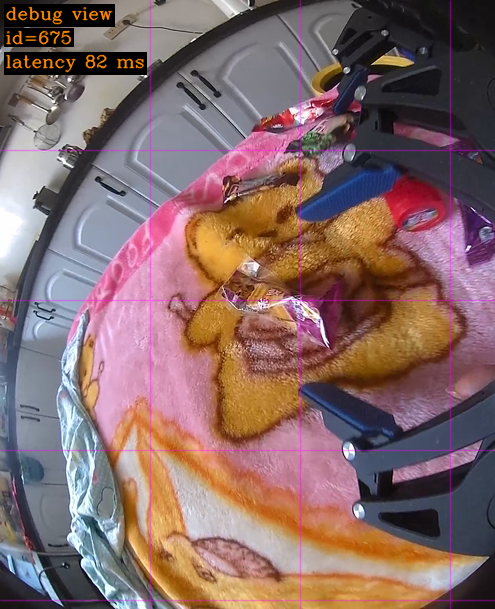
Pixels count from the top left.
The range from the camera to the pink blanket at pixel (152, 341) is 8.6 in.
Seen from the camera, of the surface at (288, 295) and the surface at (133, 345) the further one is the surface at (133, 345).
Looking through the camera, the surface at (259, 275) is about 6.3 in away.
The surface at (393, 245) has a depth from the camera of 4.5 in.
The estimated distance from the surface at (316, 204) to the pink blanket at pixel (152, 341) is 7.5 in.
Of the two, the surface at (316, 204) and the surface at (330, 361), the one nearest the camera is the surface at (316, 204).
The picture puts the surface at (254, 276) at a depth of 6.3 in.
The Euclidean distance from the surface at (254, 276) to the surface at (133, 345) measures 6.5 in.
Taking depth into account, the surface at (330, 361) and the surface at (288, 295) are 1.7 in apart.
